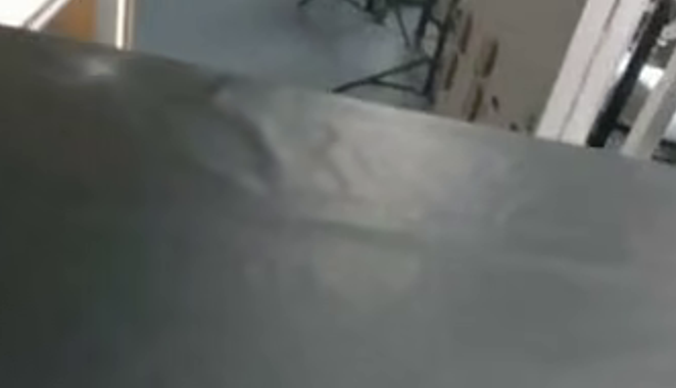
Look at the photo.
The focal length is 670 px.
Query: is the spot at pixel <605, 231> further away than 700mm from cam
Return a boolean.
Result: False
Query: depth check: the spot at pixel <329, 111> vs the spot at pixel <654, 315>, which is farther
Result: spot at pixel <329, 111>
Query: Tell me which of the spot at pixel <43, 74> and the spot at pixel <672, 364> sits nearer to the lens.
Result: spot at pixel <672, 364>
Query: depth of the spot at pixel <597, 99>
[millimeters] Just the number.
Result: 1342
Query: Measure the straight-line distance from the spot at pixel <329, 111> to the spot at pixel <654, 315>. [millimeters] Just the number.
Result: 279
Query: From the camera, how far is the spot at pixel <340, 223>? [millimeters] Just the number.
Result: 418
